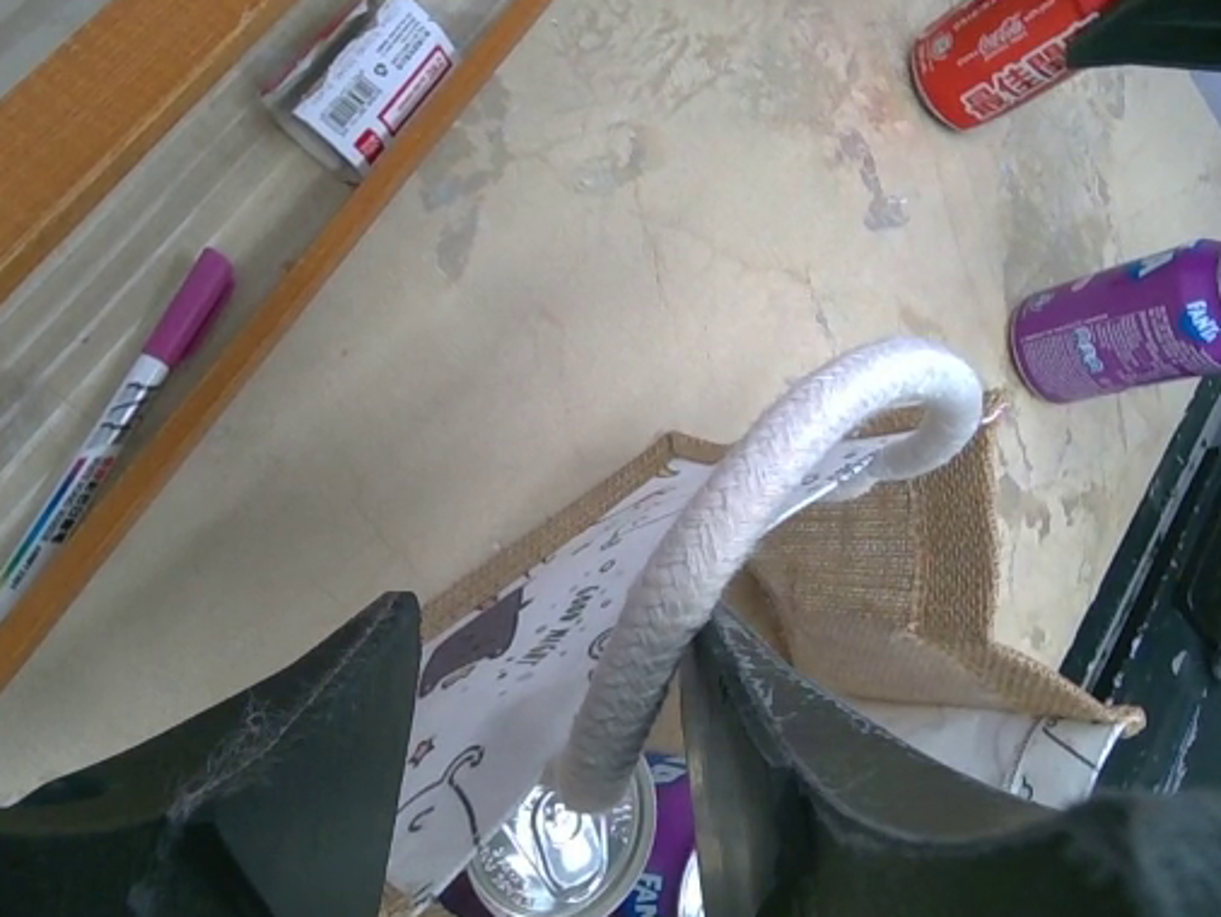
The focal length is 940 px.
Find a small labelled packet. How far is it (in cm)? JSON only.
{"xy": [355, 85], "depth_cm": 33.4}
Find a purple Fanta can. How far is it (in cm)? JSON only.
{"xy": [1186, 312], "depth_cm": 43.7}
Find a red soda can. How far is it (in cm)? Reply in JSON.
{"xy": [992, 54], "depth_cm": 47.6}
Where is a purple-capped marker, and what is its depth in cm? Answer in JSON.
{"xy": [199, 300], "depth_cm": 30.4}
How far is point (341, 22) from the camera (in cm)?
33.5
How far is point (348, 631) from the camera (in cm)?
12.5
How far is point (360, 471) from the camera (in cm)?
33.7
